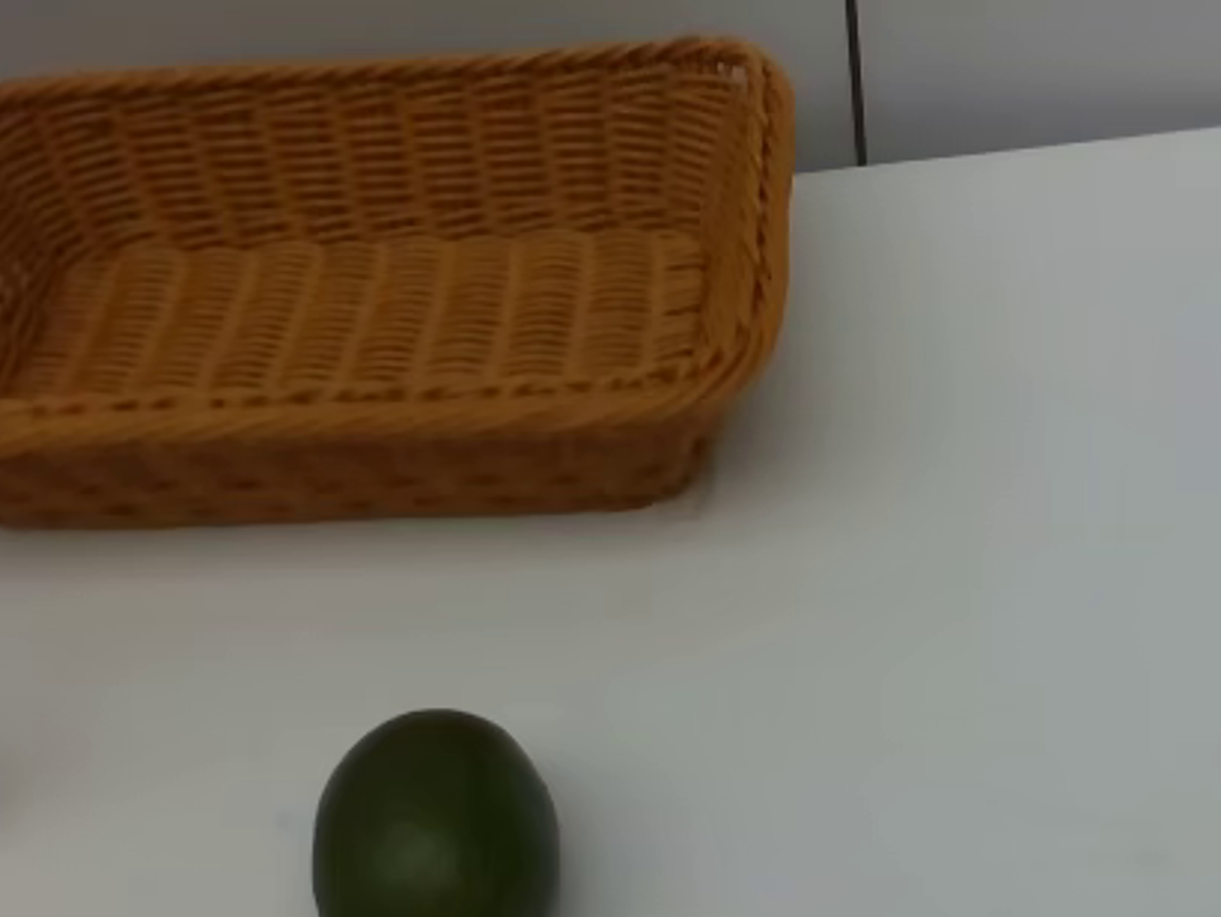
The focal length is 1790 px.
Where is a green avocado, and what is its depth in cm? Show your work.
Location: (439, 850)
Opposite edges: (314, 854), (558, 854)
Size in pixels = 558 − 314 = 244 px
Actual size ≈ 5.6 cm
Distance = focal length × actual size / size in pixels = 1790 × 5.6 / 244 = 41.1 cm
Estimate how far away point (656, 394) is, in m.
0.493
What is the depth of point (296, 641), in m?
0.527
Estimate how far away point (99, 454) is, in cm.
49.7
